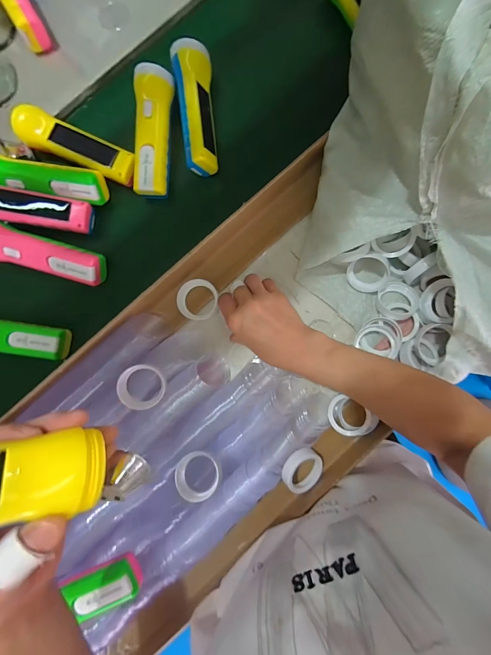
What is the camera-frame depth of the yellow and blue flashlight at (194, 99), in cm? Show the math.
Edges: (186, 37), (207, 177)
Real span across the line of sight: about 19.9 cm
Apparent span = sqrt((207 - 186)^2 + (177 - 37)^2) = 142 px
Focal length: about 280 px
Depth = focal length * real span / apparent span = 280 * 19.9 / 142 = 39.2 cm
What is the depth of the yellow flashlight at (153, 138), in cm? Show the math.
Edges: (153, 63), (153, 197)
Real span across the line of sight: about 18.8 cm
Apparent span = 197 - 63 = 134 px
Depth = focal length * real span / apparent span = 280 * 18.8 / 134 = 39.3 cm
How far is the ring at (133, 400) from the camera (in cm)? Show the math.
Edges: (115, 387), (166, 387)
Real span across the line of sight: about 6.3 cm
Apparent span = 166 - 115 = 51 px
Depth = focal length * real span / apparent span = 280 * 6.3 / 51 = 34.6 cm
